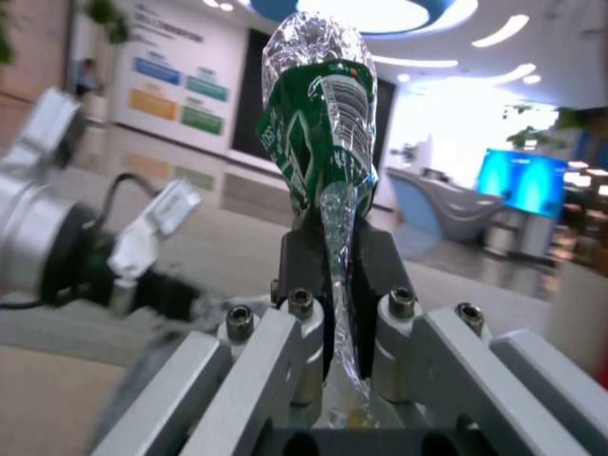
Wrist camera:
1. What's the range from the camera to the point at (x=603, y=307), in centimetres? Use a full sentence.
Measured from the camera, the point at (x=603, y=307) is 130 cm away.
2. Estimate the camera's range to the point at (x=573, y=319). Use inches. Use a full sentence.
The point at (x=573, y=319) appears at a camera distance of 55 in.
